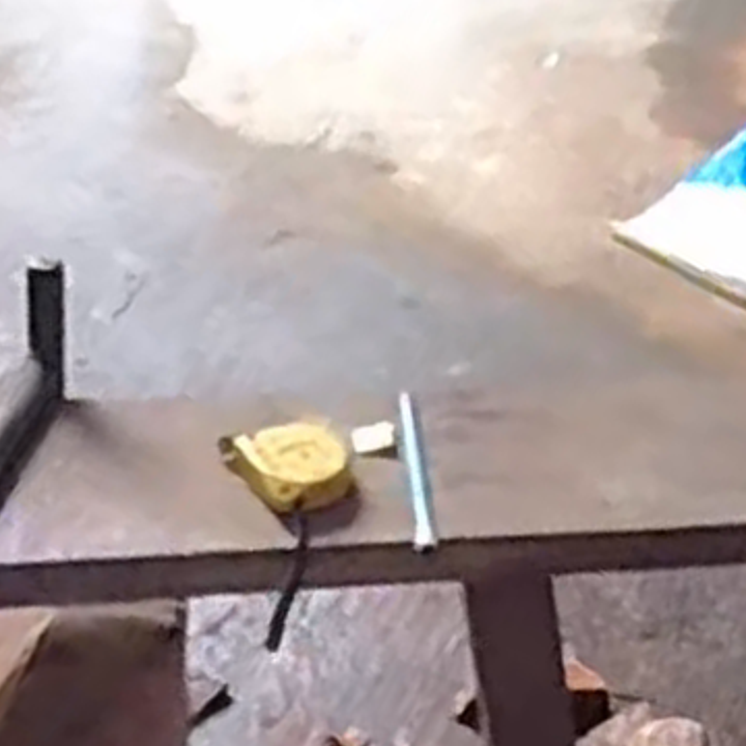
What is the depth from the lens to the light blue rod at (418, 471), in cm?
87.8
